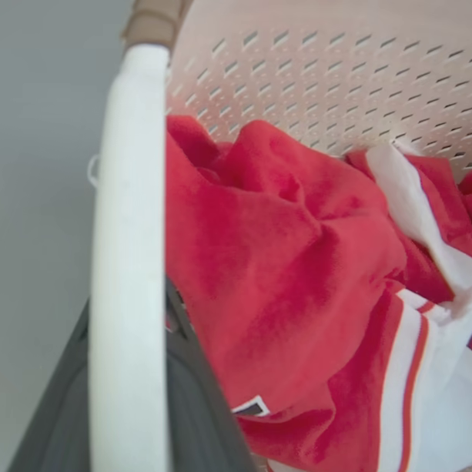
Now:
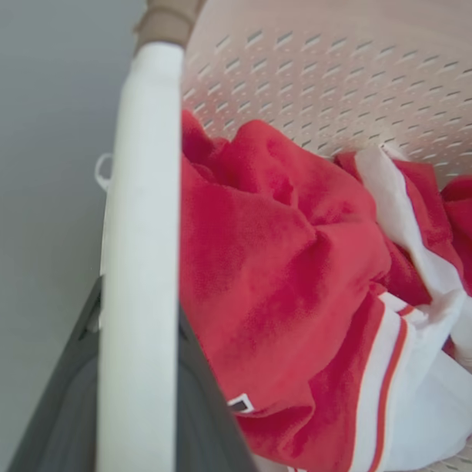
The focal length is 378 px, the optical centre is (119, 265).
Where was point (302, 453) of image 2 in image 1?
[325, 459]
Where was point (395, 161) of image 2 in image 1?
[407, 156]
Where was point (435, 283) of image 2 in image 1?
[456, 278]
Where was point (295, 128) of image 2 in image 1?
[301, 129]
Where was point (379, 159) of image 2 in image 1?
[391, 154]
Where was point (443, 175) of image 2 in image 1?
[460, 168]
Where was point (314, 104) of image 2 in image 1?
[320, 103]
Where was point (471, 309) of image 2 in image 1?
out of view
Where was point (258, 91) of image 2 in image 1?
[261, 93]
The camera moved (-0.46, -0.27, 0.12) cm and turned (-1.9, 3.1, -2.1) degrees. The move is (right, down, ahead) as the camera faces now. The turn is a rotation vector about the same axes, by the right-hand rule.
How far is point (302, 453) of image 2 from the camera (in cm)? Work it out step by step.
In image 1: (325, 459)
Lens distortion: small
Without the rotation = (325, 459) rotated by (1.9, -3.1, 2.1) degrees = (290, 445)
Disparity in x = 290 - 302 = -12 px
Pixels from centre = 290 - 119 = 171 px
Depth = (focal length · move right - pixels from centre · move ahead) / disparity = (378 · (-0.46) - 171 · 0.12) / (-12) = (-173.88 - 20.52) / (-12) = -194.4 / (-12) = 16.2 cm
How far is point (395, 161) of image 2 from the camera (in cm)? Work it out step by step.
In image 1: (407, 156)
Lens distortion: too large to triangulate
Estimated depth ≈ 20.8 cm
